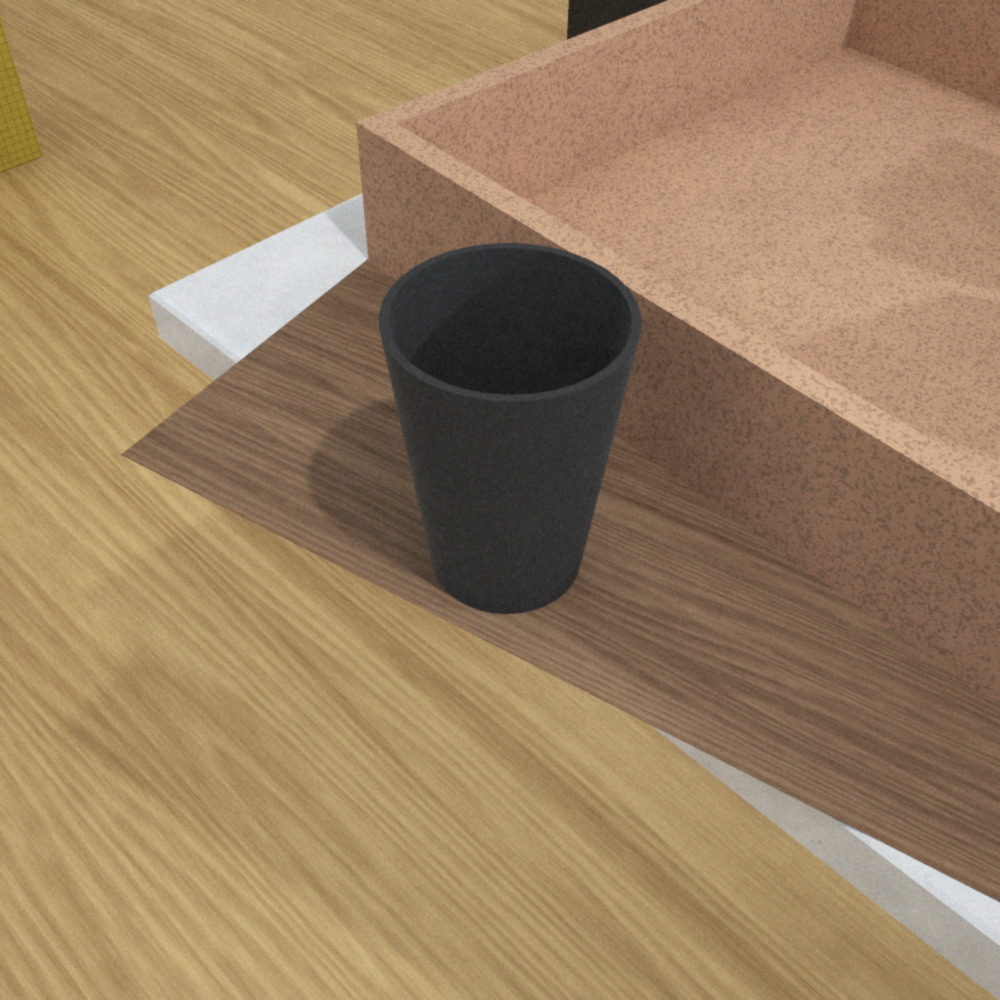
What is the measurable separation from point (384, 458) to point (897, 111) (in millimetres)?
420

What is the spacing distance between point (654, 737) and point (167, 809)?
0.482 m

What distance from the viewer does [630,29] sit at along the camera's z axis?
0.597 meters

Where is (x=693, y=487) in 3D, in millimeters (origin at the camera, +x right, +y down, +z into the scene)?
(79, -5, 462)

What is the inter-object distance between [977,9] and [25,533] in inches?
44.21

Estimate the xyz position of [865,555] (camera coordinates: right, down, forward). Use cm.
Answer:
(13.1, 2.0, 40.5)

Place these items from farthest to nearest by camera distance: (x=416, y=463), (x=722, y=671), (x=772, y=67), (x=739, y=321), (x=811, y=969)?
1. (x=811, y=969)
2. (x=772, y=67)
3. (x=739, y=321)
4. (x=722, y=671)
5. (x=416, y=463)

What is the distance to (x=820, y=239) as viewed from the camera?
58.8cm

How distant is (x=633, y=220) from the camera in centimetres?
60.0

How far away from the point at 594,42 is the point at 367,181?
14.7cm

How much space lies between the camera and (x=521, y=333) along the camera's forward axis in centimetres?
40.4

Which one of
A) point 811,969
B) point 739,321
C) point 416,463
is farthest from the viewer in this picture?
point 811,969

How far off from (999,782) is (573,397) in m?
0.190

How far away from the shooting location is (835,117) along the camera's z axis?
68.1cm

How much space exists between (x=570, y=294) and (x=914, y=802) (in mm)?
201

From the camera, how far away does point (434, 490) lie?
37.6 cm

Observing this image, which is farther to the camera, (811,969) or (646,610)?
(811,969)

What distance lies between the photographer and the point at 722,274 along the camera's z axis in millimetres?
566

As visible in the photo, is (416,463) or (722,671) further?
(722,671)

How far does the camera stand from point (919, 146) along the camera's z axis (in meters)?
0.658

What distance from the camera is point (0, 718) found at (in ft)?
3.799

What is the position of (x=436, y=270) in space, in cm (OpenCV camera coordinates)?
(-2.1, -7.7, 37.9)

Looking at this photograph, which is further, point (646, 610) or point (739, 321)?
point (739, 321)
